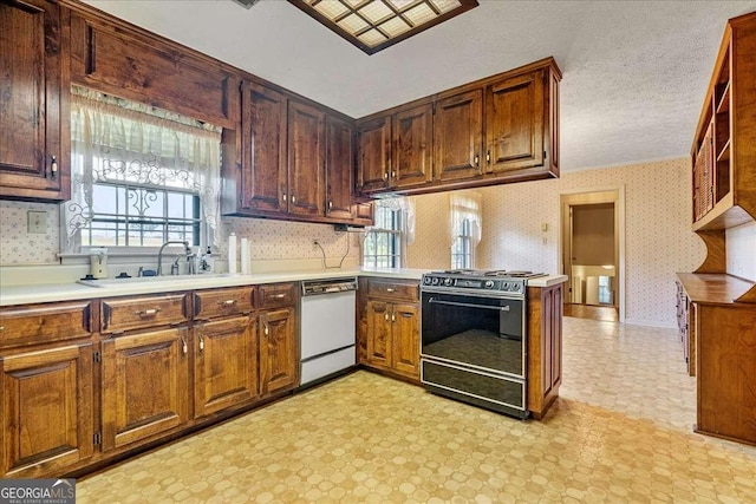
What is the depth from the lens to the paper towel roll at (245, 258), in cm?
280.1
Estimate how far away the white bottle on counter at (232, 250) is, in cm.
276.4
